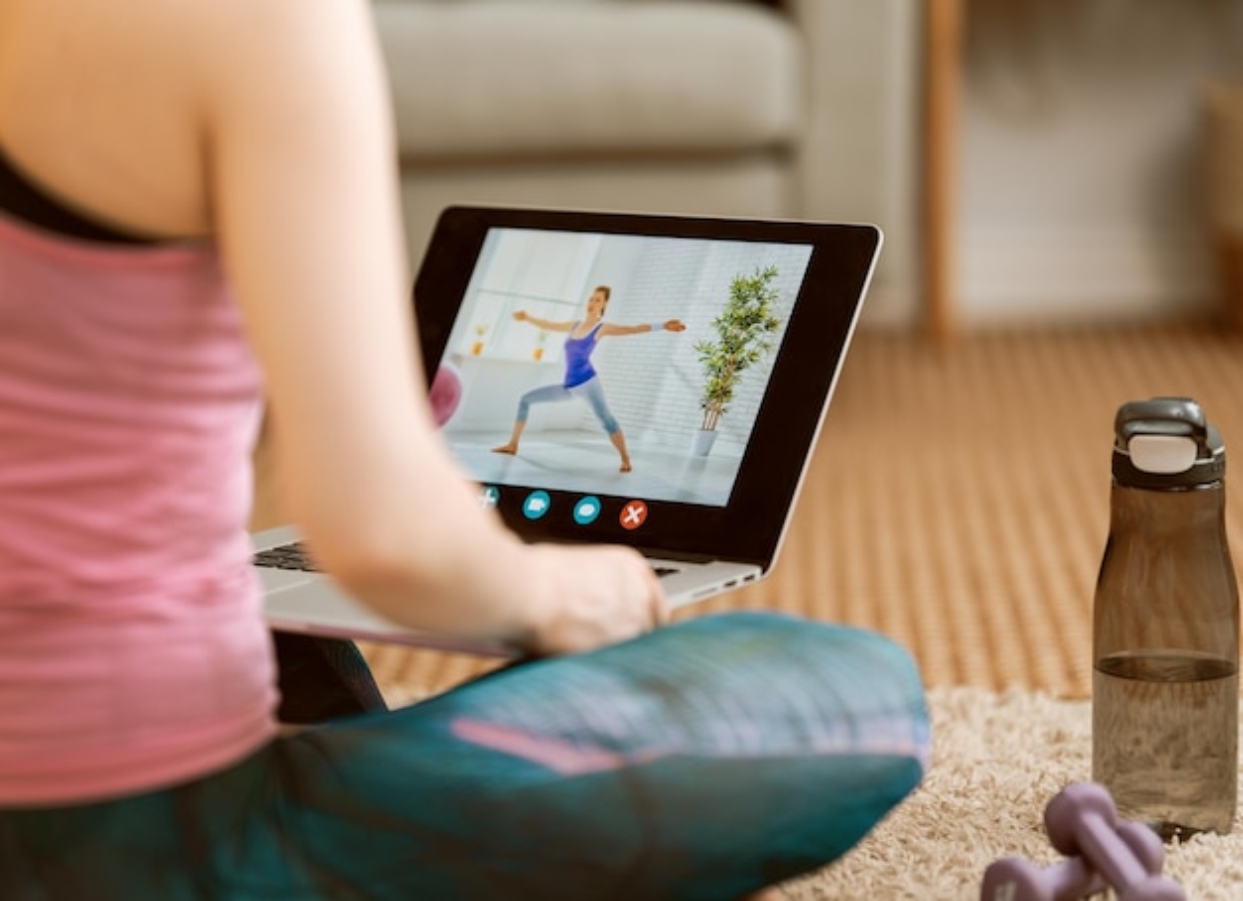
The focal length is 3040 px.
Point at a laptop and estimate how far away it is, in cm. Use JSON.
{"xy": [622, 391], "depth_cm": 172.5}
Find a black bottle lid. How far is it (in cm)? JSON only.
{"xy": [1166, 445], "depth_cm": 168.1}
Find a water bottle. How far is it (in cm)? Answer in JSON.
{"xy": [1168, 628], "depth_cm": 174.7}
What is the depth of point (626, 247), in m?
1.771
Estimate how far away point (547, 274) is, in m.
1.785
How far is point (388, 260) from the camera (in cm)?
129.2
